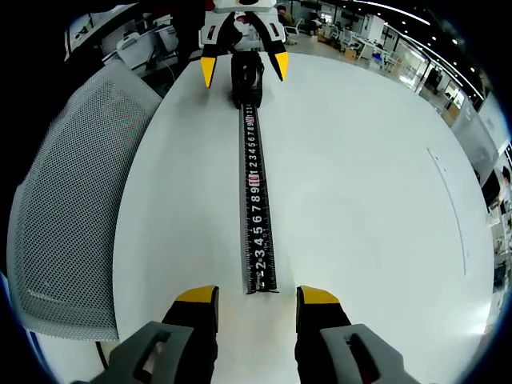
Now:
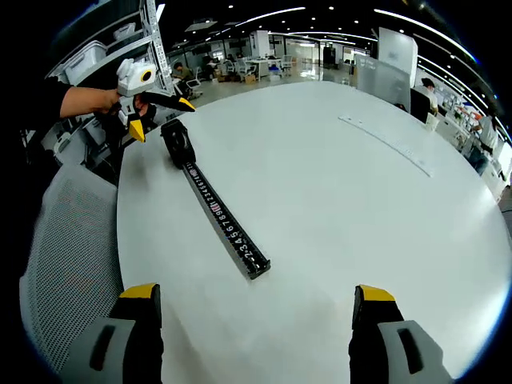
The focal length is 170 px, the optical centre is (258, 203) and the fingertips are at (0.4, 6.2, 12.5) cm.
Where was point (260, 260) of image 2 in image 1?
[269, 281]
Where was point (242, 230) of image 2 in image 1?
[269, 230]
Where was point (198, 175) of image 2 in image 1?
[253, 126]
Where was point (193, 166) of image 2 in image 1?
[252, 112]
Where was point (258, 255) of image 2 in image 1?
[269, 273]
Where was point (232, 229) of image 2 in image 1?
[259, 221]
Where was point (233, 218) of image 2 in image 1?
[267, 206]
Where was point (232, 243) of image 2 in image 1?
[249, 239]
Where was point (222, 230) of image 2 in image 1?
[247, 217]
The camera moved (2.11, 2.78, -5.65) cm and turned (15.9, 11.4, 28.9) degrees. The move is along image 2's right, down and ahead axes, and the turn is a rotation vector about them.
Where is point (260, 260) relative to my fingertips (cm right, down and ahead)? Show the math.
In image 1: (269, 281)
Lens distortion: small
Corrected for the turn = (269, 281) rotated by (-15.9, -11.4, -28.9) degrees = (291, 334)
Disparity in y = 334 − 260 = 74 px
Pixels from centre = 334 − 203 = 131 px
Depth = (focal length × move down − pixels from centre × move ahead) ÷ disparity = (170 × 2.78 − 131 × (-5.65)) ÷ 74 = (472.6 − (-740.15)) ÷ 74 = 1212.75 ÷ 74 = 16.4 cm
Right of the camera ≈ 0.2 cm
Down from the camera ≈ 5.8 cm
From the fingertips = (right, down, depth) − fingertips = (0.2, 5.8, 16.4) − (0.4, 6.2, 12.5) = (-0.2, -0.4, 3.9) cm
Is that point where the fingertips would close? no
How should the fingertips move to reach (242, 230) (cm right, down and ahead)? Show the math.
In image 1: (269, 230)
Lens distortion: small
Corrected for the turn = (269, 230) rotated by (-15.9, -11.4, -28.9) degrees = (261, 279)
Disparity in y = 279 − 230 = 49 px
Pixels from centre = 279 − 203 = 76 px
Depth = (focal length × move down − pixels from centre × move ahead) ÷ disparity = (170 × 2.78 − 76 × (-5.65)) ÷ 49 = (472.6 − (-429.4)) ÷ 49 = 902 ÷ 49 = 18.4 cm
Right of the camera = (x − centre x) × depth ÷ focal length = (242 − 258) × 18.4 ÷ 170 = -1.7 cm
Down from the camera = (y − centre y) × depth ÷ focal length = (230 − 203) × 18.4 ÷ 170 = 2.9 cm
From the fingertips = (right, down, depth) − fingertips = (-1.7, 2.9, 18.4) − (0.4, 6.2, 12.5) = (-2.1, -3.3, 5.9) cm
Is that point where the fingertips would close? no
